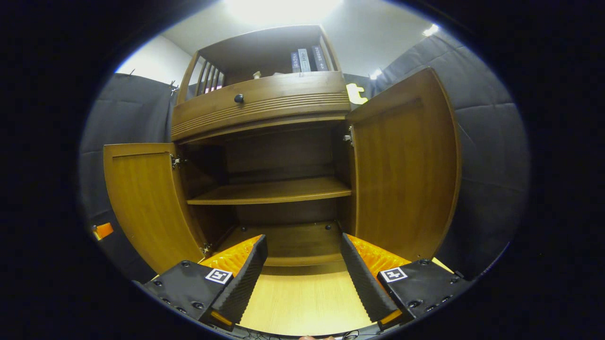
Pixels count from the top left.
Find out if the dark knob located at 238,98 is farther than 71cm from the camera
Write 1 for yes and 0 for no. 0
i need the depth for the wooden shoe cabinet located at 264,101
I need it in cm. 32.4cm
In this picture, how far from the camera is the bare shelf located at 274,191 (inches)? 19.2in
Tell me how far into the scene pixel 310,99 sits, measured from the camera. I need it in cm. 32.7cm
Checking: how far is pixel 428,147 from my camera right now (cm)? 11.8cm
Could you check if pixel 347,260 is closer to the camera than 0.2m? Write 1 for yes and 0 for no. 1
